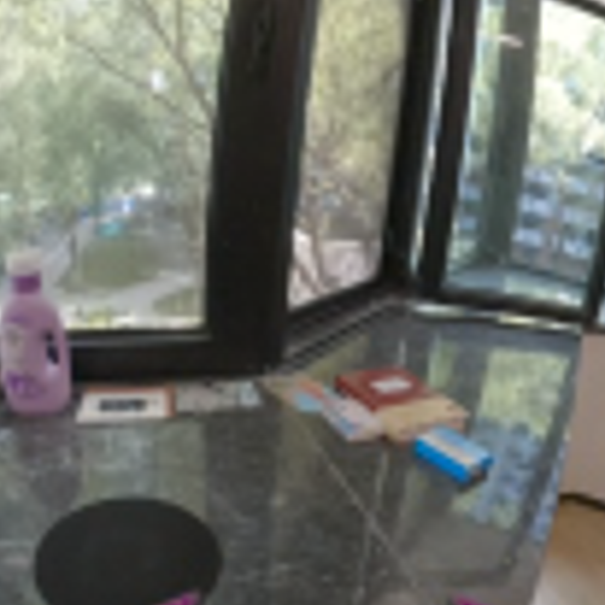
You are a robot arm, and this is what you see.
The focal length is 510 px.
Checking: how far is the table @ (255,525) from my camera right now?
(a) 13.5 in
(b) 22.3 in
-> (b)
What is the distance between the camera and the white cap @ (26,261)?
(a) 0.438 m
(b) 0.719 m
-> (b)
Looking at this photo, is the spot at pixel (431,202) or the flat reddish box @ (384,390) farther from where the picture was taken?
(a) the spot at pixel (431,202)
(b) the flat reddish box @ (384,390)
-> (a)
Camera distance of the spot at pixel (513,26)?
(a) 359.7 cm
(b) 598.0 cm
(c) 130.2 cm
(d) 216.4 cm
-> (c)
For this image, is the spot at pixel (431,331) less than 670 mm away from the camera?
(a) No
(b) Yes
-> (a)
